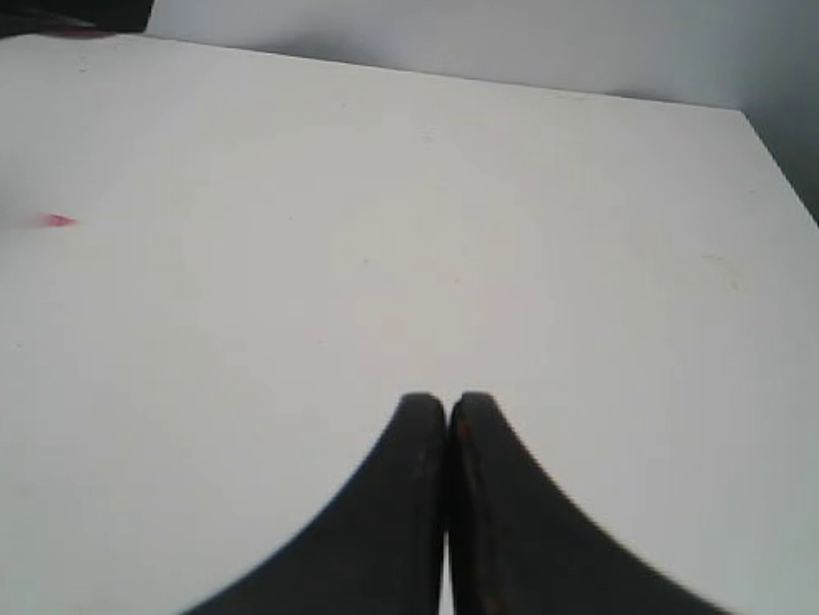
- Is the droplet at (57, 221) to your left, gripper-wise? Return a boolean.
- True
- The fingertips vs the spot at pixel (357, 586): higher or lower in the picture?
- Higher
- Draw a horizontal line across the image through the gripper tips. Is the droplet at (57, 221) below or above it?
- Above
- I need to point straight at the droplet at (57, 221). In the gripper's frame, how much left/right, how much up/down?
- Left 0.209 metres, down 0.064 metres
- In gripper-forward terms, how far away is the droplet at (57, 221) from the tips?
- 0.343 metres
